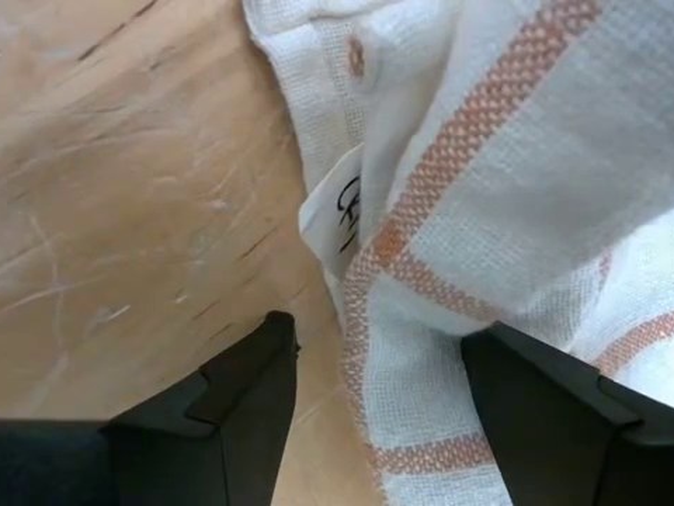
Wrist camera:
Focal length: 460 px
> Calculate the distance from the towel seen at <395, 350> to the spot at pixel <375, 153>. Answer in centimetres.
4.2
> Is it the spot at pixel <612, 360> or the spot at pixel <521, 148> that's closer to the camera?
spot at pixel <521, 148>
> Is distance camera to the spot at pixel <49, 69> smaller than 3 centimeters?
No
> Depth to the towel seen at <395, 350>, please. Answer in centimetres.
9.8
> Tell me how far it is between the spot at pixel <208, 304> and the spot at pixel <9, 294>. Answer in centimetres.
3.4
> Say the depth of the spot at pixel <375, 153>. Answer in centimetres.
9.4
